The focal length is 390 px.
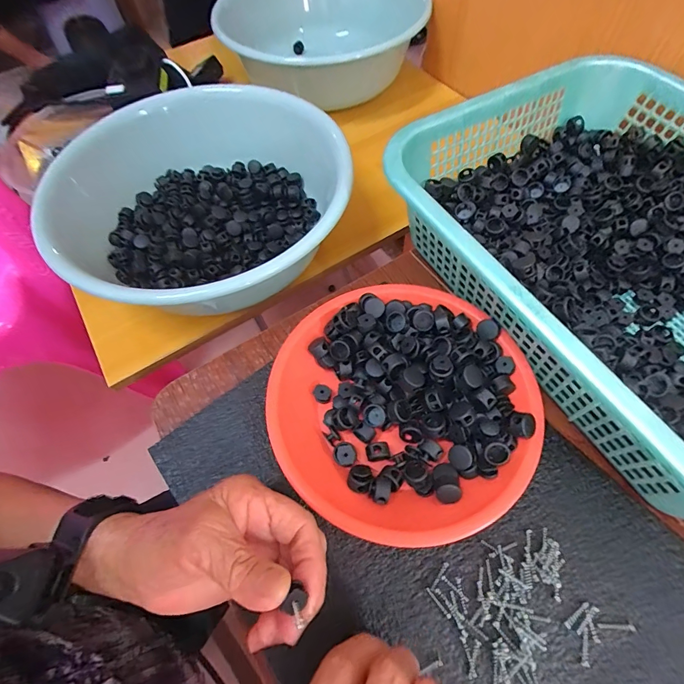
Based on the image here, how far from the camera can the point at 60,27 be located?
1257 mm

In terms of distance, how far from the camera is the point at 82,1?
1158 mm

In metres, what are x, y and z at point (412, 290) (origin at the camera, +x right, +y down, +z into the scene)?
(0.060, -0.044, 0.328)

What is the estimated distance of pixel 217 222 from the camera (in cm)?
43.8

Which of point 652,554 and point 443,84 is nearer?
point 652,554

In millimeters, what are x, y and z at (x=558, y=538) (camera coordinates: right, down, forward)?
(145, 132, 259)

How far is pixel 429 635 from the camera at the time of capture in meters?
0.238

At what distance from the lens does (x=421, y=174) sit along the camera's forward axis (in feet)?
1.194

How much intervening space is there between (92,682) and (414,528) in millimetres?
244

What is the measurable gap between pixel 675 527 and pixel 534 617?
0.392 ft

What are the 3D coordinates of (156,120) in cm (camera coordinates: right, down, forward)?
(-22.3, -26.7, 46.5)

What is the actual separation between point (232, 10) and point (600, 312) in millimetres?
702

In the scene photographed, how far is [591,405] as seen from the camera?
0.259 meters

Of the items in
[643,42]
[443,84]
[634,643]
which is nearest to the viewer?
[634,643]

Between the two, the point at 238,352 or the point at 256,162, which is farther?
the point at 256,162

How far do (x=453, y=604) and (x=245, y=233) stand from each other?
39.1 cm

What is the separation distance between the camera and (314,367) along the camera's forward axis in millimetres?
320

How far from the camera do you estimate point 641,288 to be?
1.147 ft

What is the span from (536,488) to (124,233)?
46.4 centimetres

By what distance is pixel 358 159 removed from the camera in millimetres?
535

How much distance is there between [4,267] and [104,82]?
28.8cm

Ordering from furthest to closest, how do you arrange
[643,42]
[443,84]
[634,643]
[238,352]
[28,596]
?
[443,84], [643,42], [238,352], [634,643], [28,596]

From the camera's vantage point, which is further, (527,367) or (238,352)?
(238,352)
